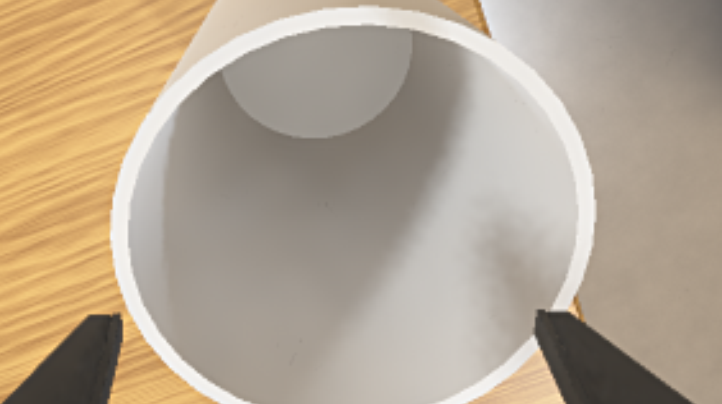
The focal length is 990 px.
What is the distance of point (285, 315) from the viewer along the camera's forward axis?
21.8cm

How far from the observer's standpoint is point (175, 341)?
0.185m

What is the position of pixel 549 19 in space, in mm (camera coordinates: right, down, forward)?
(182, -179, 974)

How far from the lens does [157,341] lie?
0.598ft

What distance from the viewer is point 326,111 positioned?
0.932ft

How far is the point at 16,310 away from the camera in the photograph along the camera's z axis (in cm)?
30.8

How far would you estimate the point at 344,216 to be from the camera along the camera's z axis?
25.4cm

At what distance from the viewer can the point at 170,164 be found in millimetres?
208

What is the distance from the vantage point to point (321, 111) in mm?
284

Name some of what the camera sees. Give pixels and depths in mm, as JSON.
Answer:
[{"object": "cup", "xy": [346, 200], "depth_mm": 259}]
